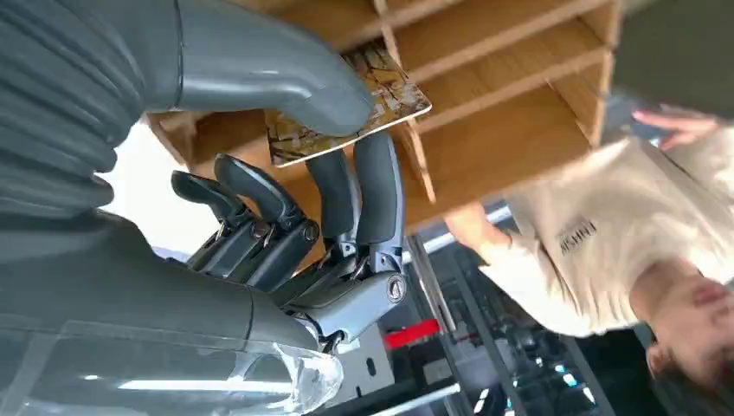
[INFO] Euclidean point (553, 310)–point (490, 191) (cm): 60.0
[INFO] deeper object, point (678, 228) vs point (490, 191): point (678, 228)
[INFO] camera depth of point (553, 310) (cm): 73.3
